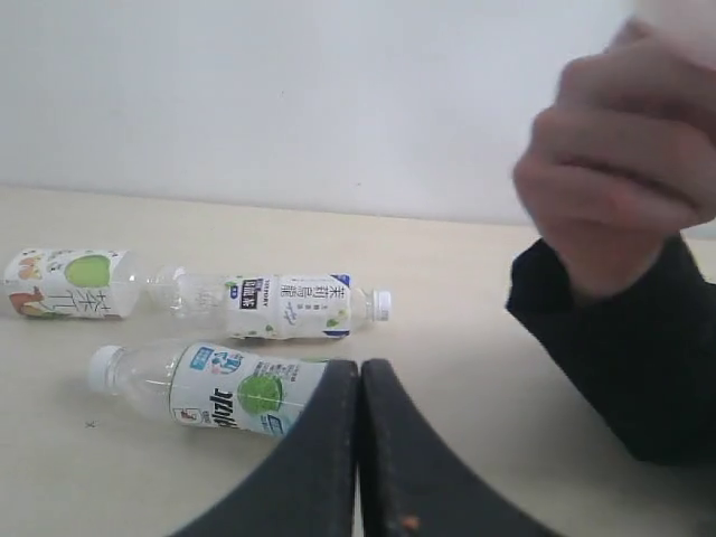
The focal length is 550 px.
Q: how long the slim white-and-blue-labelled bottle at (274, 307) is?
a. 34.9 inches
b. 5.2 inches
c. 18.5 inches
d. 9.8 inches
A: d
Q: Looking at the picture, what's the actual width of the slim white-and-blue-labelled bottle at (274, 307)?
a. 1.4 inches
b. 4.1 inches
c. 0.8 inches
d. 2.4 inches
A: d
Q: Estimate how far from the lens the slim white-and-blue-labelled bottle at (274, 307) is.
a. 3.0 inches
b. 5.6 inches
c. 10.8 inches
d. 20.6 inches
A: d
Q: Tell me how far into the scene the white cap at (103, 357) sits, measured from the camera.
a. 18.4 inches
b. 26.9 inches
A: a
